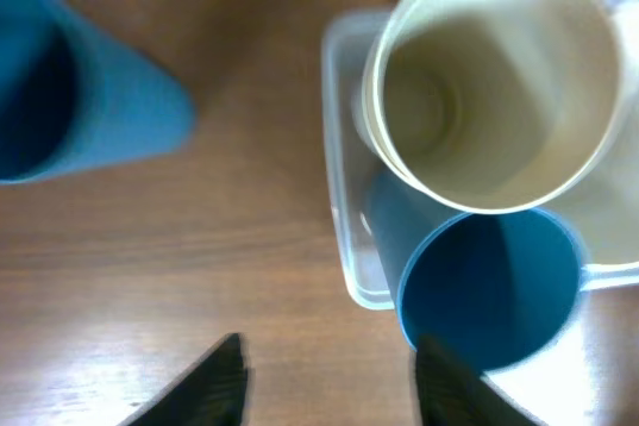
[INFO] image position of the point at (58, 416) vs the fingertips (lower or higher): lower
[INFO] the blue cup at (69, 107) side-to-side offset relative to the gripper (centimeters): left 19
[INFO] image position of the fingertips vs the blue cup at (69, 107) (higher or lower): lower
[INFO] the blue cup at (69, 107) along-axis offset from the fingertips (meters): 0.21
